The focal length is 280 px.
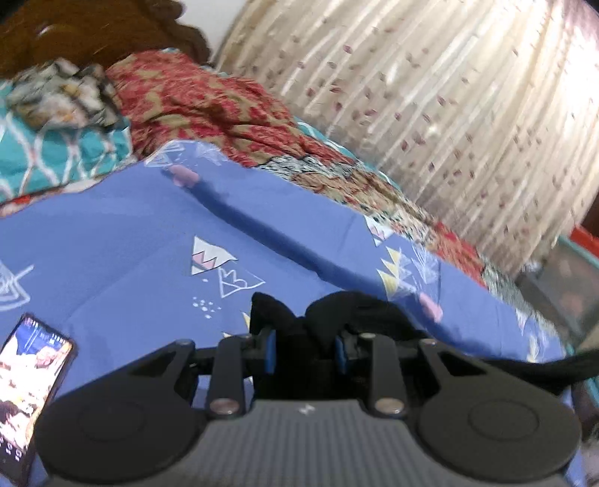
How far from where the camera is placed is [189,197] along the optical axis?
20.51 inches

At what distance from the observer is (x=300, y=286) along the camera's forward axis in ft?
1.560

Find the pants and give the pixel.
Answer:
[348, 311]

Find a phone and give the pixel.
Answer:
[26, 393]

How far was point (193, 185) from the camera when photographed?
52.6cm

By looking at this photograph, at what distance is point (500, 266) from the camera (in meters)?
1.311

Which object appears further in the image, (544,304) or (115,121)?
(544,304)

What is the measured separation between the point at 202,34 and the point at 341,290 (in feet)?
3.706

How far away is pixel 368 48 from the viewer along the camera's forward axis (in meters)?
0.970

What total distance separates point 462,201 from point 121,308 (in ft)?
4.633

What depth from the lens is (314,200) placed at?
0.611 meters

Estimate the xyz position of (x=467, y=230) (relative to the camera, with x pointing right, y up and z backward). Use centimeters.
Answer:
(83.4, 14.8, -127.8)

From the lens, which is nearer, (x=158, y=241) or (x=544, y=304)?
(x=158, y=241)

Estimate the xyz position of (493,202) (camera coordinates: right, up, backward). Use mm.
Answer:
(950, 289, -1174)

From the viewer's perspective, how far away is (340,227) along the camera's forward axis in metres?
0.587

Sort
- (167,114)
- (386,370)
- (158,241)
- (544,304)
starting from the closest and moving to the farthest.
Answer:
1. (386,370)
2. (158,241)
3. (167,114)
4. (544,304)

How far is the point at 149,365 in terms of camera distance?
0.072 meters

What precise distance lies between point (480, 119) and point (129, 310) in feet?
4.773

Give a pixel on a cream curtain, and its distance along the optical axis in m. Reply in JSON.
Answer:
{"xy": [449, 112], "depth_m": 1.033}

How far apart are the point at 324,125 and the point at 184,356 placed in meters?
1.265

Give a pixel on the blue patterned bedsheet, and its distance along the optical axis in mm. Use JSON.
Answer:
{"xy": [150, 232], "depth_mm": 373}
